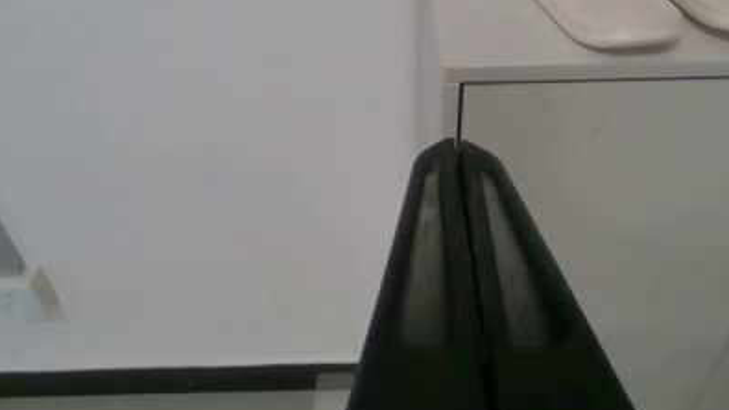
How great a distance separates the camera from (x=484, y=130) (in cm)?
31.4

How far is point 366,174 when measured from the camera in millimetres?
647

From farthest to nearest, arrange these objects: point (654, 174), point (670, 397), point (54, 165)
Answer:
point (54, 165), point (670, 397), point (654, 174)

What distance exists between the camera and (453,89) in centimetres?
29.8

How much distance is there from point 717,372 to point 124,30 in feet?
1.945

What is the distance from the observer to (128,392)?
89.1 centimetres

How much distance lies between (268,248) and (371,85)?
247 millimetres

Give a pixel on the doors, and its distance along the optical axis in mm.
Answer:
[648, 253], 383 mm

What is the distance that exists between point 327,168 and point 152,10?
0.743 ft

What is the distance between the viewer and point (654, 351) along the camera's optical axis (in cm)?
45.8

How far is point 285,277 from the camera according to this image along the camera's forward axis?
2.466 feet

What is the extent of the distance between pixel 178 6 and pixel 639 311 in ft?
1.504

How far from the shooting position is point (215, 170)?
650 mm

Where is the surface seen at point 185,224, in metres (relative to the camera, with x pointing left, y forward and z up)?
(0.204, 0.699, -0.021)

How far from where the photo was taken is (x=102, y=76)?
0.582 metres

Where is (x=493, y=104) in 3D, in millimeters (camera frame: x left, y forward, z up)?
(-66, 305, 52)

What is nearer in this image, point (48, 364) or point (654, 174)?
point (654, 174)
